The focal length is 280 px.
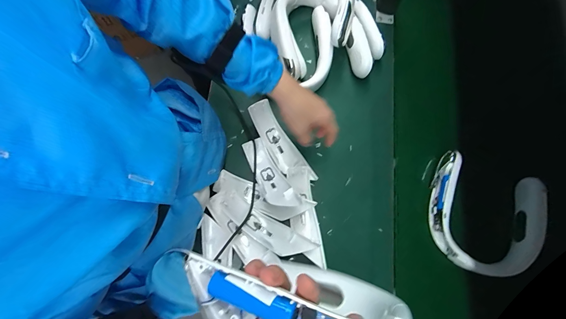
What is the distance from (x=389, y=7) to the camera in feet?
2.197

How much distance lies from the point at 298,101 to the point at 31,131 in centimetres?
29.7

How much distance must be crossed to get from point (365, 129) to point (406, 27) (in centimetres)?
33.0

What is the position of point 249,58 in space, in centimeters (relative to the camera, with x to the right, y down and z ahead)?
(-4.3, -12.8, 35.7)

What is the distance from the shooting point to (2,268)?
0.577ft

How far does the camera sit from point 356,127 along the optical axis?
0.576m

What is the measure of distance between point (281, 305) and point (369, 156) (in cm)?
41.4

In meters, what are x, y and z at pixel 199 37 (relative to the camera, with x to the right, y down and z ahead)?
(-0.098, -0.144, 0.330)

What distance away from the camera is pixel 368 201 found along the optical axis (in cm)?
53.8

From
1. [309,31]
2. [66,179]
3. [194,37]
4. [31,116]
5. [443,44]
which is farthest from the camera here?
[443,44]

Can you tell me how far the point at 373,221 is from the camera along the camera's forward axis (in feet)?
1.735

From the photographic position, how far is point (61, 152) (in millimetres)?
182

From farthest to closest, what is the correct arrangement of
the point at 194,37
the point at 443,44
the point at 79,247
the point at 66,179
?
the point at 443,44
the point at 194,37
the point at 79,247
the point at 66,179

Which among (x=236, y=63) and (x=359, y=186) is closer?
(x=236, y=63)

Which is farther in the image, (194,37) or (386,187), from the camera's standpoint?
(386,187)

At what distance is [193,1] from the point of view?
0.316 m

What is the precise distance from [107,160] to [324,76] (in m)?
0.457

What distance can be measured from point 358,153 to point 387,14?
349mm

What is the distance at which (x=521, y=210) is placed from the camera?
0.531 m

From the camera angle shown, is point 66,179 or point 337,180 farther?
point 337,180

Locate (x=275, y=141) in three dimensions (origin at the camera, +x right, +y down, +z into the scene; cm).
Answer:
(-1.4, -3.7, 56.5)

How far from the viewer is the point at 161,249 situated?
0.344 metres

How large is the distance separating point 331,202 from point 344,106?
202mm
